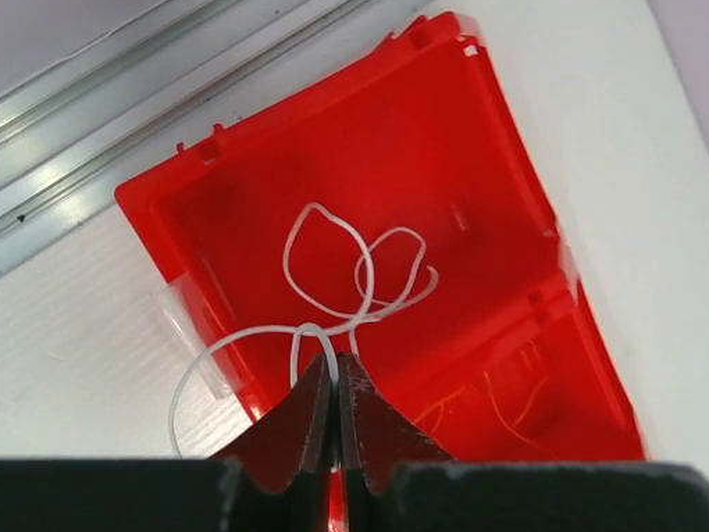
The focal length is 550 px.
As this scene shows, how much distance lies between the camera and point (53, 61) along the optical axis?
10.22 inches

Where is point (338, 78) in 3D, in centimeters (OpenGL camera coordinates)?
(-0.6, 6.9, -20.5)

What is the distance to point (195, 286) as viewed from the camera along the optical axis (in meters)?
0.190

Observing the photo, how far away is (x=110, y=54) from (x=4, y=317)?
135mm

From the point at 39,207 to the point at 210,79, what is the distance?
103 millimetres

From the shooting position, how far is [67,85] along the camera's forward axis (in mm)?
264

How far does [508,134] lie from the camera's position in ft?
0.876

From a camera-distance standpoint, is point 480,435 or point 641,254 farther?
point 641,254

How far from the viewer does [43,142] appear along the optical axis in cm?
25.9

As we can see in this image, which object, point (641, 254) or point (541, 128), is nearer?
point (541, 128)

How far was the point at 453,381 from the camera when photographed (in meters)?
0.220

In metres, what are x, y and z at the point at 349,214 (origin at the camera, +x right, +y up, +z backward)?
(-0.003, 0.026, -0.279)

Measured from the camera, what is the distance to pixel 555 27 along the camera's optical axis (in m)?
0.316

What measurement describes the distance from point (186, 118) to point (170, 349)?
0.114 m

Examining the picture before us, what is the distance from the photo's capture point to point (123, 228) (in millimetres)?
254

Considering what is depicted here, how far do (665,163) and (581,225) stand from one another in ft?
0.235

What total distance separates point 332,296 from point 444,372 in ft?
0.259

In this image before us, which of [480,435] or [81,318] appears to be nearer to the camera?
[81,318]

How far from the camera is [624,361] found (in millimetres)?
344

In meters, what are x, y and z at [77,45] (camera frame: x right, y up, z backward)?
(-0.133, 0.105, -0.262)

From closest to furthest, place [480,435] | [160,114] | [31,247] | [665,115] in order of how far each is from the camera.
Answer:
1. [31,247]
2. [160,114]
3. [480,435]
4. [665,115]

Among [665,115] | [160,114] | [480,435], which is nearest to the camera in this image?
[160,114]

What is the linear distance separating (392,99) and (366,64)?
0.233 ft
